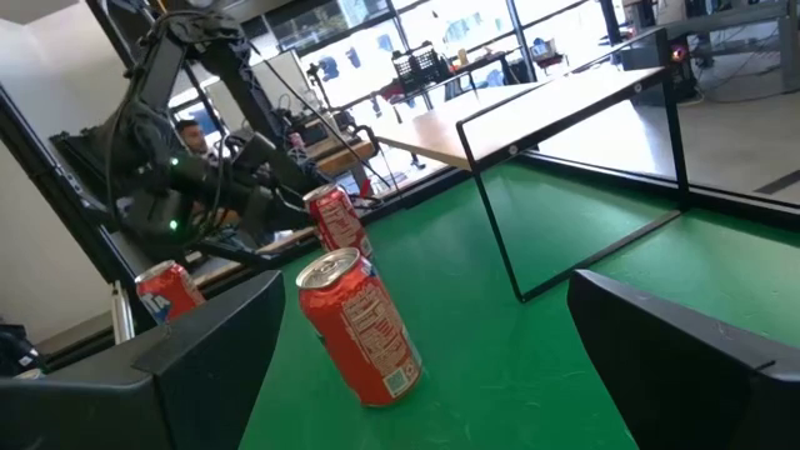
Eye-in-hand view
Prompt: Looking at the picture, would you say the red canned beverage at (348, 308) is left or right of the red can at (170, 295)?
A. left
B. right
Response: B. right

Prompt: What depth direction, closer to the camera or farther from it, takes the red can at (170, 295) to the red canned beverage at (348, 308)?
A. closer
B. farther
Response: A. closer

Prompt: From what you can see, is the red canned beverage at (348, 308) too wide to fit between fingers opened to 20 cm?
A. Yes
B. No
Response: B. No

